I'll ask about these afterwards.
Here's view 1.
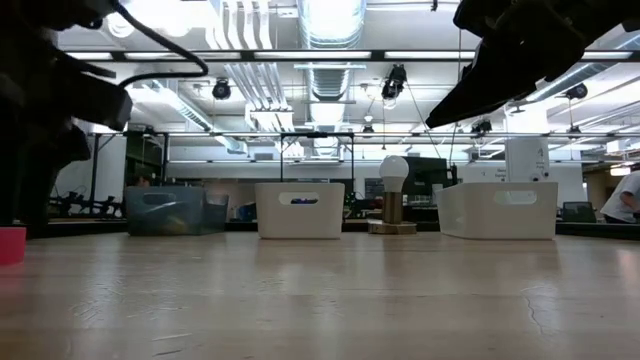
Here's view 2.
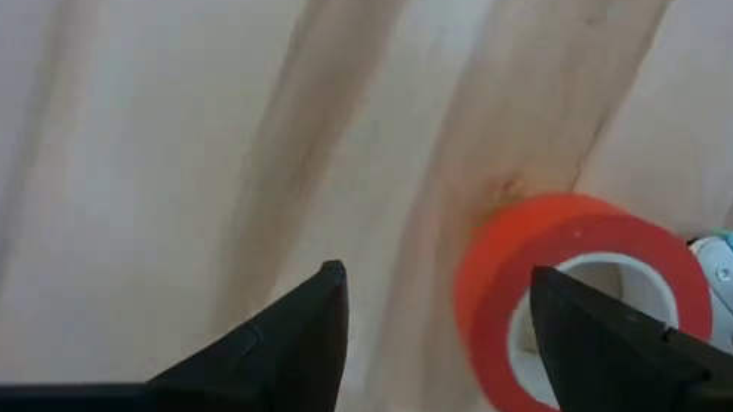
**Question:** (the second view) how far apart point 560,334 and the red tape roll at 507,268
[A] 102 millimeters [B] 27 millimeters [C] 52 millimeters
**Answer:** B

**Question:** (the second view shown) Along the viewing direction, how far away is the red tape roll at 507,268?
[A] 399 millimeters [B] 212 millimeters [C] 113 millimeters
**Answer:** C

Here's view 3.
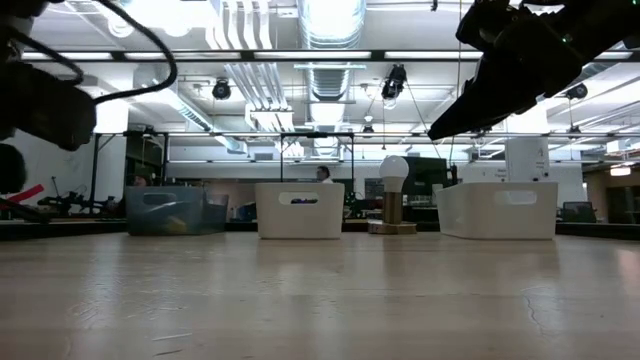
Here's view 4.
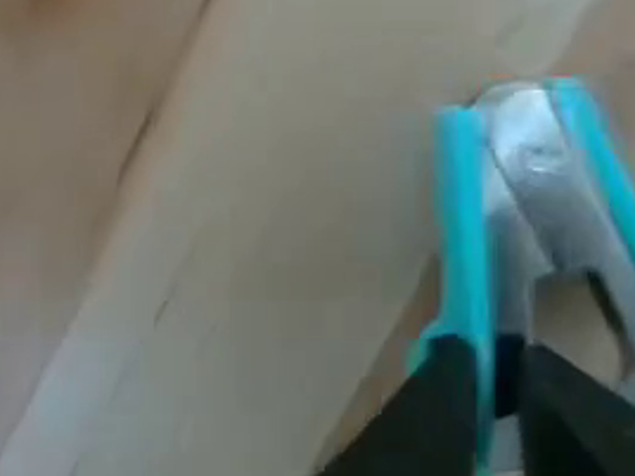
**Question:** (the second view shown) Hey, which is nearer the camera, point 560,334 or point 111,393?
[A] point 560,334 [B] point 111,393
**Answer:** B

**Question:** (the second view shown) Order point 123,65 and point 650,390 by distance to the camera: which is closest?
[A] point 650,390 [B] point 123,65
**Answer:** A

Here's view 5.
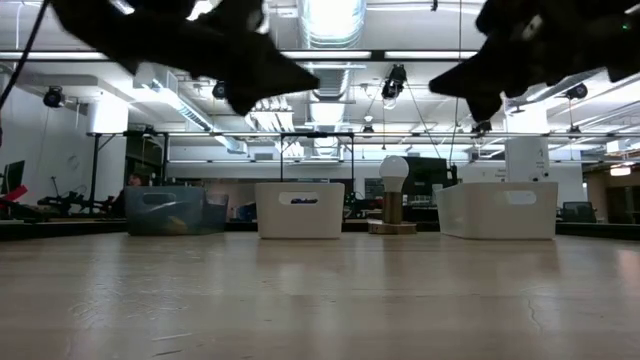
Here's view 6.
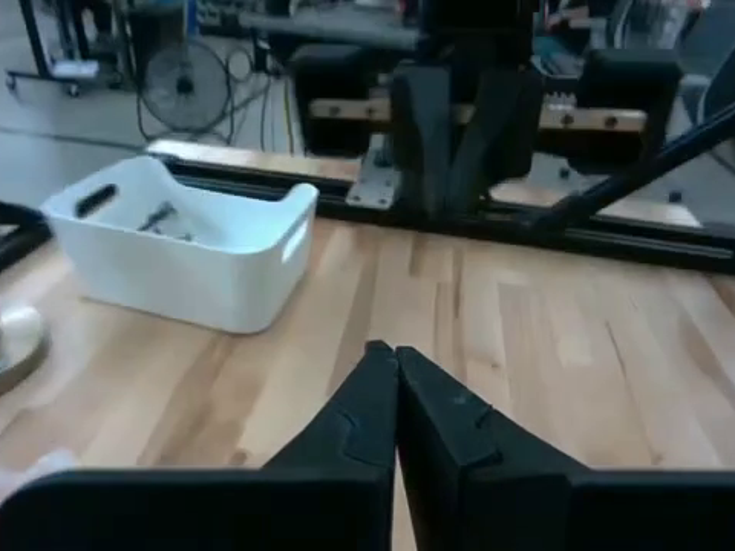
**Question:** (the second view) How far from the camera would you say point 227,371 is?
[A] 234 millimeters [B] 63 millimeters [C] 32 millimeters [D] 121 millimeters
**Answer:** B

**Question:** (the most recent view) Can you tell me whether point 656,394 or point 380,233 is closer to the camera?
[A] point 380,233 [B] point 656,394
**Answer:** B

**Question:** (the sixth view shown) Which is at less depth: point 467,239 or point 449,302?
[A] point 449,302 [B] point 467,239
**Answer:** A

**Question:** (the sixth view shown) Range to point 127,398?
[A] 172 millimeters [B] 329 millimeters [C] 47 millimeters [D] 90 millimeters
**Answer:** B

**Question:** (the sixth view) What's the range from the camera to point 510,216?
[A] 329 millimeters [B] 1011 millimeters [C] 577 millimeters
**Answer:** C

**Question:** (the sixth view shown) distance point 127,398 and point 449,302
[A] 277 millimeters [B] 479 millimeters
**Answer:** A

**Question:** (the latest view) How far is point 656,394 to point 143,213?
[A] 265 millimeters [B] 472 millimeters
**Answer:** B

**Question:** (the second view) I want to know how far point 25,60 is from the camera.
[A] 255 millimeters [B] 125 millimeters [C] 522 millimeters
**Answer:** B

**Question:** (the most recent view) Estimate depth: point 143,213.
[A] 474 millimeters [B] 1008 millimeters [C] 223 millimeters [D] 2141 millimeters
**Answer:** A

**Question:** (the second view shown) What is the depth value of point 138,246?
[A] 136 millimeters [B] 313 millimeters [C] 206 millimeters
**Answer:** A

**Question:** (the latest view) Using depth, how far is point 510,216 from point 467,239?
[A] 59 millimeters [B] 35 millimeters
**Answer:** A

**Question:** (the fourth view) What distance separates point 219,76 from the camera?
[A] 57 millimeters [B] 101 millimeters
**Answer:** B

